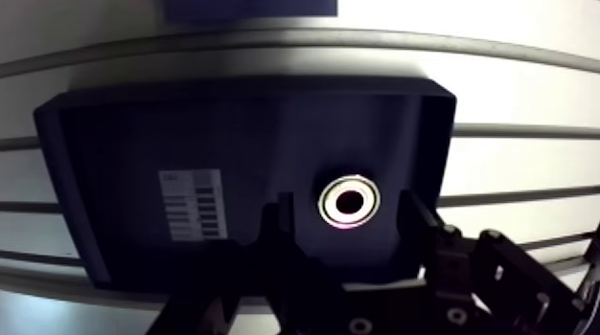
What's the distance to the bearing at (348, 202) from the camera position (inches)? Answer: It's 8.1 in away.
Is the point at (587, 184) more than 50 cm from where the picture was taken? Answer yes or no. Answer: no
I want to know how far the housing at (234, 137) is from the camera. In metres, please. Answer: About 0.190 m.
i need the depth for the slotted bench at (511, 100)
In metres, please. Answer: Roughly 0.194 m from the viewpoint.
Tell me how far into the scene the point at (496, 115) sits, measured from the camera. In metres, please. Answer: The point at (496, 115) sits about 0.198 m away.
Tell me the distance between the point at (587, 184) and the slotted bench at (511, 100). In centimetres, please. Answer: ~12.1 cm
